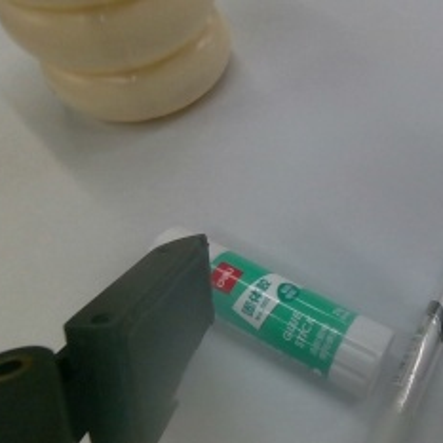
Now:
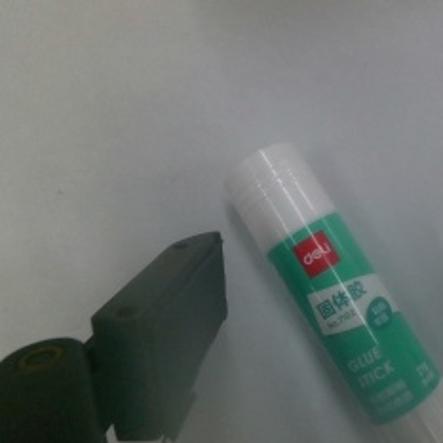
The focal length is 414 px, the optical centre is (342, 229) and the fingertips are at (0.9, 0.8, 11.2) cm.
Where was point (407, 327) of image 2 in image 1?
[315, 294]
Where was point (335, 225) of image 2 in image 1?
[230, 257]
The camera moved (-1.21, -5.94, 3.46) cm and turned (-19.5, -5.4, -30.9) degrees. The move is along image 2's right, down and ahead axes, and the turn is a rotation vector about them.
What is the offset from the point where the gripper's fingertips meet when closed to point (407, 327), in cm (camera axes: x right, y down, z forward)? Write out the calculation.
In image 1: (315, 294)
Lens distortion: small
Without the rotation = (315, 294) rotated by (19.5, 5.4, 30.9) degrees = (360, 146)
Parallax in y = 146 - 327 = -181 px
Pixels from centre = 146 - 229 = -83 px
Depth = (focal length * move down - pixels from centre * move ahead) / parallax = (414 * (-5.94) - (-83) * 3.46) / (-181) = (-2459.16 - (-287.18)) / (-181) = -2171.98 / (-181) = 12.0 cm
Right of the camera = (x - centre x) * depth / focal length = (407 - 342) * 12.0 / 414 = 1.9 cm
Down from the camera = (y - centre y) * depth / focal length = (327 - 229) * 12.0 / 414 = 2.8 cm
Offset = (right, down, depth) - fingertips = (1.9, 2.8, 12.0) - (0.9, 0.8, 11.2) = (1.0, 2.0, 0.8) cm
Would the fingertips close on that exact spot? no
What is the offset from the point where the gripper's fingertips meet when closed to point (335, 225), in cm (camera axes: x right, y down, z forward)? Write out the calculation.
In image 1: (230, 257)
Lens distortion: small
Without the rotation = (230, 257) rotated by (19.5, 5.4, 30.9) degrees = (304, 66)
Parallax in y = 66 - 225 = -159 px
Pixels from centre = 66 - 229 = -163 px
Depth = (focal length * move down - pixels from centre * move ahead) / parallax = (414 * (-5.94) - (-163) * 3.46) / (-159) = (-2459.16 - (-563.98)) / (-159) = -1895.18 / (-159) = 11.9 cm
Right of the camera = (x - centre x) * depth / focal length = (335 - 342) * 11.9 / 414 = -0.2 cm
Down from the camera = (y - centre y) * depth / focal length = (225 - 229) * 11.9 / 414 = -0.1 cm
Offset = (right, down, depth) - fingertips = (-0.2, -0.1, 11.9) - (0.9, 0.8, 11.2) = (-1.1, -0.9, 0.7) cm
Would the fingertips close on that exact spot? maybe
